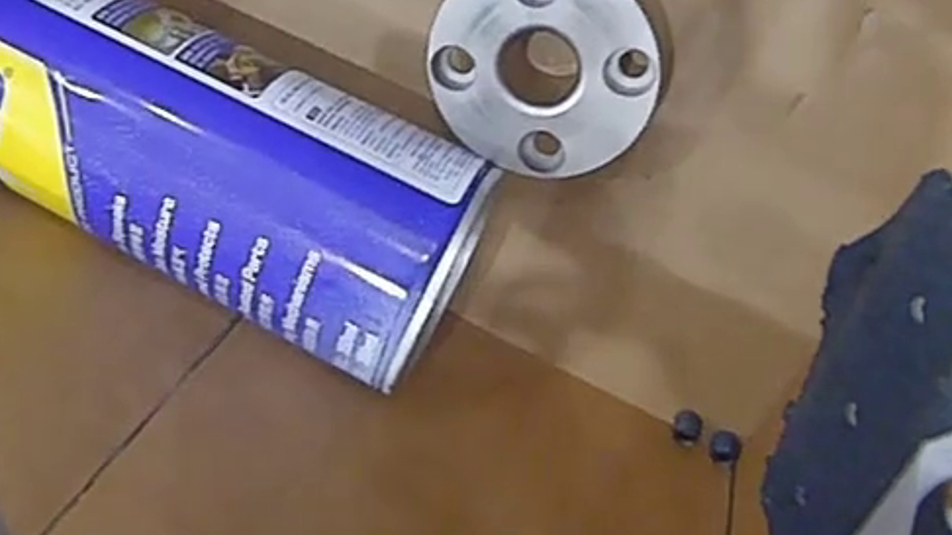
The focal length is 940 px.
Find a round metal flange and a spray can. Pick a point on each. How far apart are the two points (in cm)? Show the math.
Round metal flange: pixel (535, 73), depth ≈ 24.2 cm
Spray can: pixel (222, 167), depth ≈ 22.5 cm
Difference in the image plane ≈ 8.1 cm
Depth difference = 24.2 - 22.5 = 1.7 cm
Distance = √(difference in the image plane² + depth difference²) = √(8.1² + 1.7²) = 8.3 cm
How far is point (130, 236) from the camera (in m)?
0.24
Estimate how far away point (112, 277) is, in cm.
25.9
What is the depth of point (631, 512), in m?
0.25
